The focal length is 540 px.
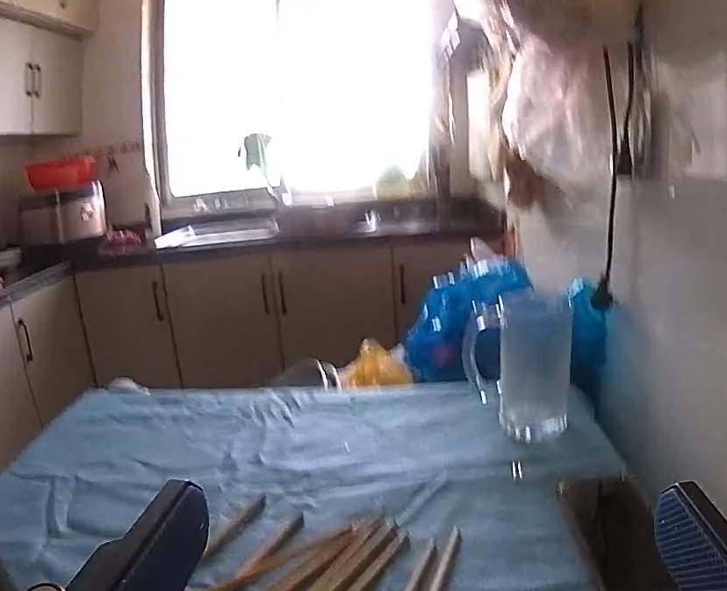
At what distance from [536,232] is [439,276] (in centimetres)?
44.0

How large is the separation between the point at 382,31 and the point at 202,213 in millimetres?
1053

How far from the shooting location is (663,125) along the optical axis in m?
0.563

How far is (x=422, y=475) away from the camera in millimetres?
513

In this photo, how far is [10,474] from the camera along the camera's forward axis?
0.513 meters

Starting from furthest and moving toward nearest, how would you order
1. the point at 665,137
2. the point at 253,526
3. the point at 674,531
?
the point at 665,137, the point at 253,526, the point at 674,531

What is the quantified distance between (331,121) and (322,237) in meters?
0.748

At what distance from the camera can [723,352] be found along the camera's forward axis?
46.5cm

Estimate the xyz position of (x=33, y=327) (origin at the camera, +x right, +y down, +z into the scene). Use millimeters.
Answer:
(-1008, 78, 1418)

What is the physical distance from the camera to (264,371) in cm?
172.0

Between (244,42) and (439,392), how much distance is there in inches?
76.20

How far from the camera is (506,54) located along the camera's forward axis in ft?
3.433

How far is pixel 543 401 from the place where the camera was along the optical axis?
1.842ft

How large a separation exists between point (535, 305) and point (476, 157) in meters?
1.324

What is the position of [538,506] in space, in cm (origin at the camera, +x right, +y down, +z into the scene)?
(15.6, 19.1, 44.5)

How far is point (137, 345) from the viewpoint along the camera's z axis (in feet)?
5.645

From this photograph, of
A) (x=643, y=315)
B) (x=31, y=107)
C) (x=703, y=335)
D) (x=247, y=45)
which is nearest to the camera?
(x=703, y=335)

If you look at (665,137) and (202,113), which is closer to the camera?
(665,137)

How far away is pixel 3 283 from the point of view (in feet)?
4.425

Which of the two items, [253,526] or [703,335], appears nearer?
[253,526]

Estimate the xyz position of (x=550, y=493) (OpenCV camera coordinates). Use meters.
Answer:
(0.173, 0.186, 0.461)

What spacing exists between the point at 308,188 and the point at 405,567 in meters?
1.948

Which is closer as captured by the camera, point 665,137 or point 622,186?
point 665,137
